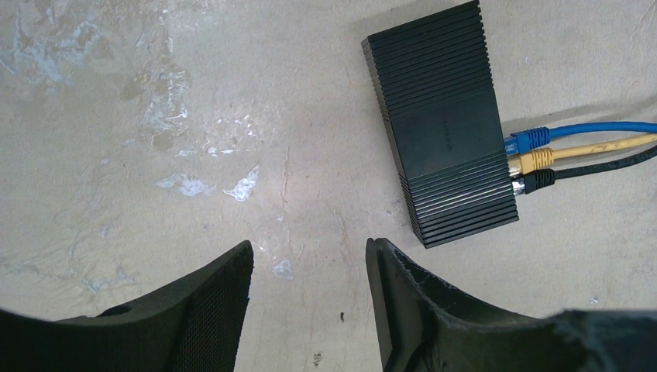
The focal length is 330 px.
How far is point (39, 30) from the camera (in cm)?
20.6
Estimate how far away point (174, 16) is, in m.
0.206
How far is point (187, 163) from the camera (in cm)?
23.1
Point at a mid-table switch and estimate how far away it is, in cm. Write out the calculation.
Location: (445, 125)
Edges: (389, 141), (498, 111)
Apparent size = sqrt((498 - 389)**2 + (141 - 111)**2) = 113 px
Real size ~ 6.8 cm
Depth = focal length * real size / apparent size = 330 * 6.8 / 113 = 19.9 cm
